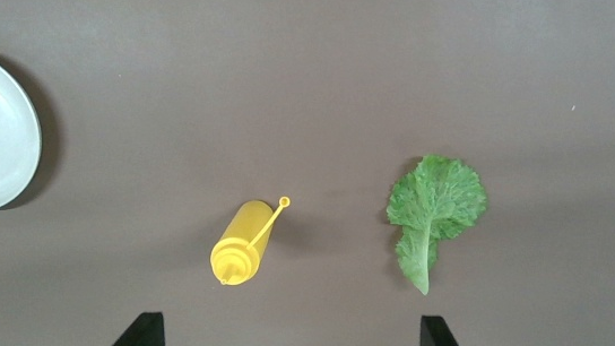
In the camera frame (x right, y down, z forward), what are the coordinates of the yellow squeeze bottle if the origin is placed at the point where the gripper's fingertips meet? Use centimetres.
(-7.2, 2.1, 25.0)
Position of the green lettuce leaf w.r.t. the fingertips, camera axes x right, y down, z forward, in centimetres.
(15.1, -2.0, 37.4)
